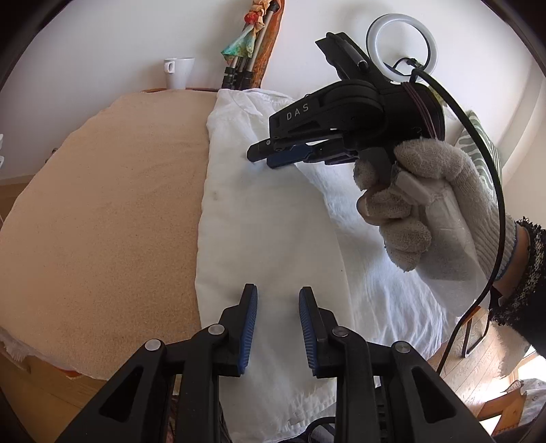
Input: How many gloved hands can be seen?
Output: One gloved hand can be seen.
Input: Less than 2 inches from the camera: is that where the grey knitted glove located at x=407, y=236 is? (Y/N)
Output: N
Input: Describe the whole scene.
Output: A large white cloth is draped over a brown-topped table in a room with pale walls. A gloved hand holds a dark, gun-shaped device with a cable over the cloth, and black gripper fingers reach in from the bottom edge. At the back there are a light-coloured cup, some umbrella-like items and a white ring.
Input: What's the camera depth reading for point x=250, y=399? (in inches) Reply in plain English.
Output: Estimated at 3.5 inches.
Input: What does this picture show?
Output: It shows a gloved hand holding a black and grey handheld device above a white cloth on a table, with black gripper fingers in the foreground.
